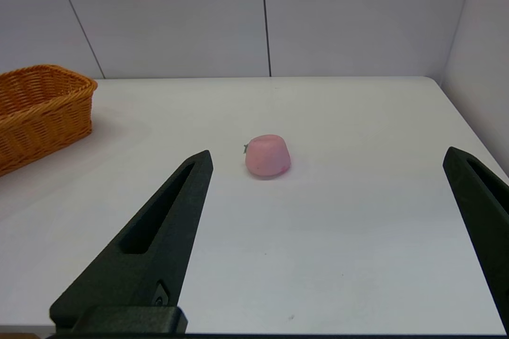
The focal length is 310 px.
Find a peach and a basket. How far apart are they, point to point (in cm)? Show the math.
Peach: pixel (267, 155), depth ≈ 42.6 cm
Basket: pixel (35, 108), depth ≈ 45.8 cm
Difference in the image plane ≈ 37.7 cm
Depth difference = 45.8 - 42.6 = 3.2 cm
Straight-line distance = sqrt(difference in the image plane^2 + depth difference^2) = sqrt(37.7^2 + 3.2^2) = 37.8 cm
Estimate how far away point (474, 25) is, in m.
0.552
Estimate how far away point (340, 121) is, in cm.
55.2
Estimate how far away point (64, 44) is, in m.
0.676
